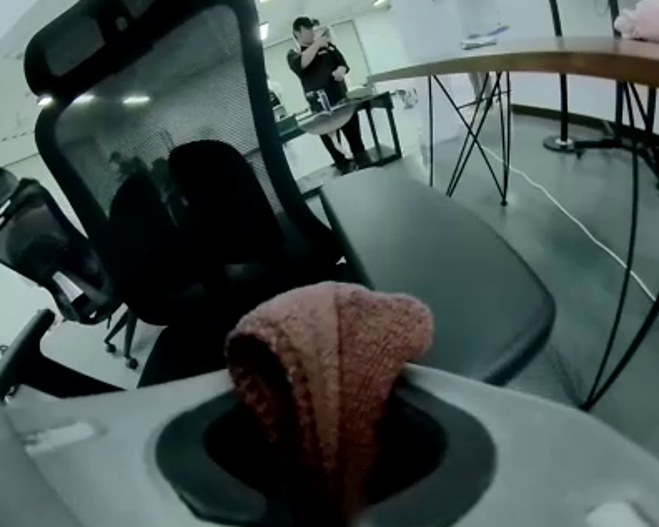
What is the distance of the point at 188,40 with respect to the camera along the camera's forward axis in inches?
11.32

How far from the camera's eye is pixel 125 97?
1.008 feet

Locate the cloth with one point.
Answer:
(331, 363)

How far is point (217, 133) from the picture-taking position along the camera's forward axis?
0.357m

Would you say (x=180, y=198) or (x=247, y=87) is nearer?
(x=247, y=87)

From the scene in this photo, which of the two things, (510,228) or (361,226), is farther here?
(510,228)

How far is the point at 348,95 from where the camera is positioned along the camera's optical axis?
179.1 cm

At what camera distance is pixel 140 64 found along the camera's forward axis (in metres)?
0.289

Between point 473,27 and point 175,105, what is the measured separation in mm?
3033

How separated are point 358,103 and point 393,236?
194.4 cm

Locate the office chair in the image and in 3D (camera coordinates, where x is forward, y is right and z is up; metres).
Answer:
[188, 195], at (0.388, -0.242, 0.112)

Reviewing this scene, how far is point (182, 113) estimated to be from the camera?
0.337m

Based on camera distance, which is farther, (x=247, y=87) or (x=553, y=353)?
(x=553, y=353)

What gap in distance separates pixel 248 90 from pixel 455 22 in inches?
110.30

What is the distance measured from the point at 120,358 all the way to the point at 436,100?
2894 millimetres

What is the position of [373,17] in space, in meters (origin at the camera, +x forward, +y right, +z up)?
(4.417, 1.079, 5.979)

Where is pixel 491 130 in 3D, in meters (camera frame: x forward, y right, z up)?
(1.702, 1.367, 1.085)

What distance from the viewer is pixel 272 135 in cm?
36.5

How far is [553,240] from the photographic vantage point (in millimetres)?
808
